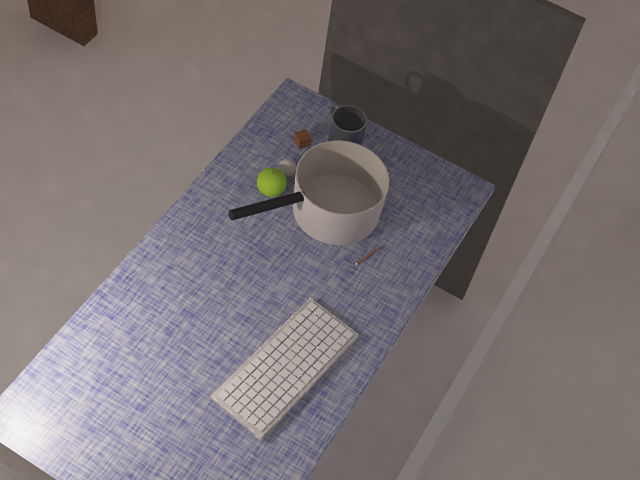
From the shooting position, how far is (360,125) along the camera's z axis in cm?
223.8

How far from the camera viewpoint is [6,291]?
9.407 ft

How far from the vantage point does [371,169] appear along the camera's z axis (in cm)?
214.7

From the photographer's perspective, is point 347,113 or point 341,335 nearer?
point 341,335

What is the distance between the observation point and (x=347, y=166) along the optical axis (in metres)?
2.183

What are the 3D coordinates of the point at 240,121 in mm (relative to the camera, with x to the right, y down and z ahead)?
(-272, -405, 3331)

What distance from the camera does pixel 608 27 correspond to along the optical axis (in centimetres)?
379.7

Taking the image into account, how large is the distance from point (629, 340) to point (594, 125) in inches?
34.43

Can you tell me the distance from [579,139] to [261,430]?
204.6cm

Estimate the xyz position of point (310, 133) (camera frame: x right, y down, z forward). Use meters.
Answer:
(-0.022, -0.249, 2.275)

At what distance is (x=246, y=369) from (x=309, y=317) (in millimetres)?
174

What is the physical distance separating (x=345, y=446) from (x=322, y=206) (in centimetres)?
85.1

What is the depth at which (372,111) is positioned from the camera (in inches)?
103.30

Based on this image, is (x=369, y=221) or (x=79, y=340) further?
(x=369, y=221)

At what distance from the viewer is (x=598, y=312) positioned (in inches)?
119.80

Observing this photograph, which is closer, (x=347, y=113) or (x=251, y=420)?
(x=251, y=420)

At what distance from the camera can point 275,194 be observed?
6.989 ft
